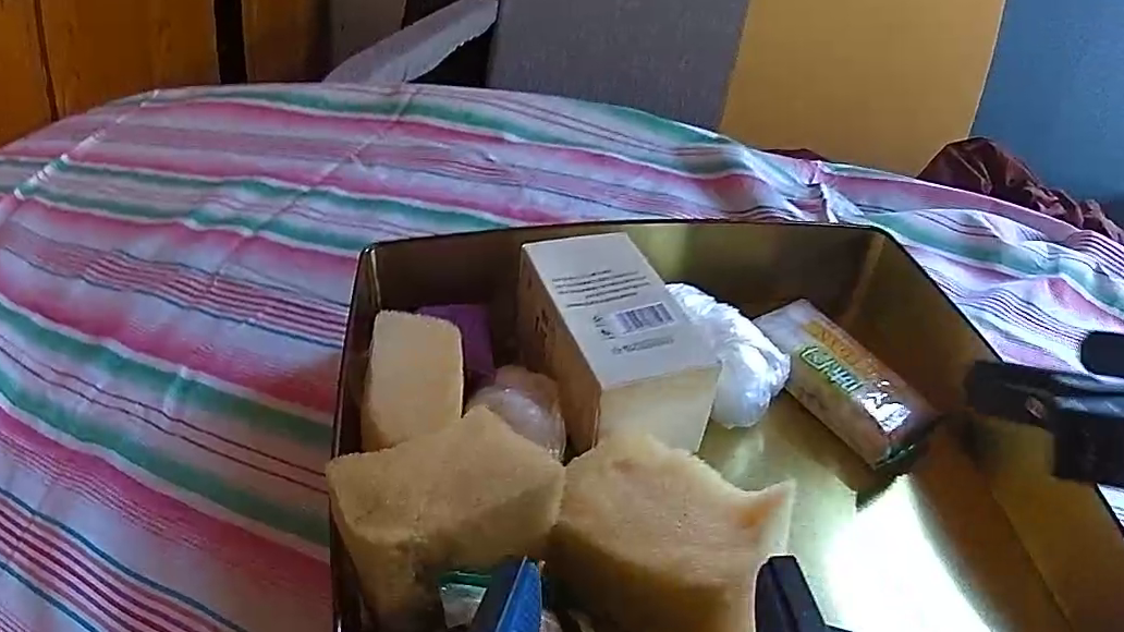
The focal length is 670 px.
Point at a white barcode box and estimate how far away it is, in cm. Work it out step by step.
Pixel: (597, 319)
Edge pixels: (554, 380), (678, 308)
Span in pixels = sqrt((678 - 554)^2 + (380 - 308)^2) = 143 px
Real span: about 5.6 cm
Distance from the camera = focal length * real span / span in pixels = 670 * 5.6 / 143 = 26.2 cm
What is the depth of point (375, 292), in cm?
28.5
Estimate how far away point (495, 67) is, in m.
0.958
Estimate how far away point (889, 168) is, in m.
0.952
